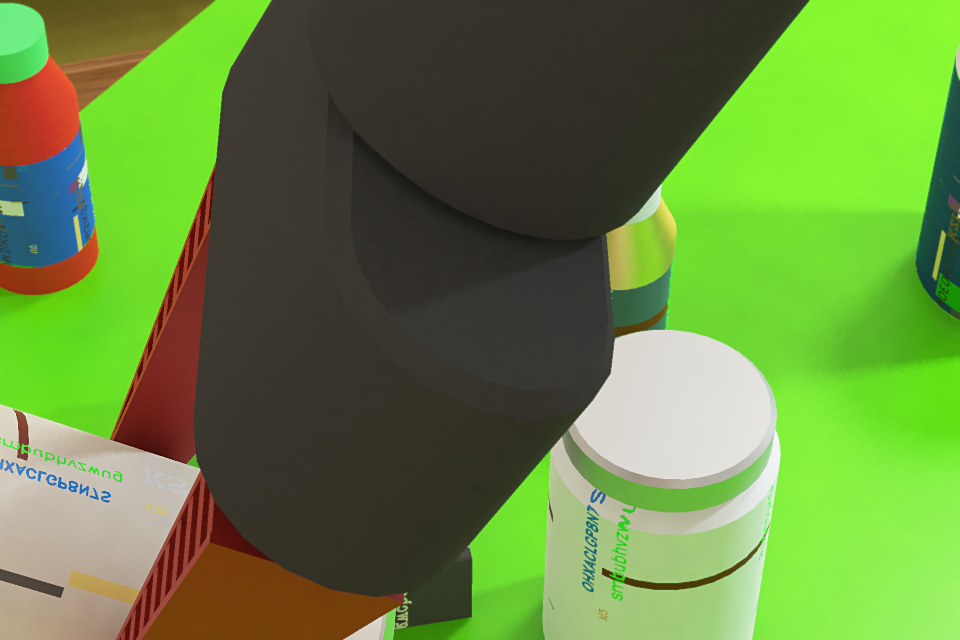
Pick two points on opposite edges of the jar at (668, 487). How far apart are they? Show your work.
True size ≈ 7.0 cm
Endpoints: (549, 481), (774, 493)
Size in the image = √((774 - 549)² + (493 - 481)²) = 225 px
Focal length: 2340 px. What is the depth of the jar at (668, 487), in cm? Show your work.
Depth = focal length · true size / size in the image = 2340 · 7.0 / 225 = 72.8 cm
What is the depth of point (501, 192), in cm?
38.9
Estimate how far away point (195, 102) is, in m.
0.993
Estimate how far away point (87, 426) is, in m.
0.864
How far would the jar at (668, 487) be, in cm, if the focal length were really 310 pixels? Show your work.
Depth = focal length · true size / size in the image = 310 · 7.0 / 225 = 9.6 cm
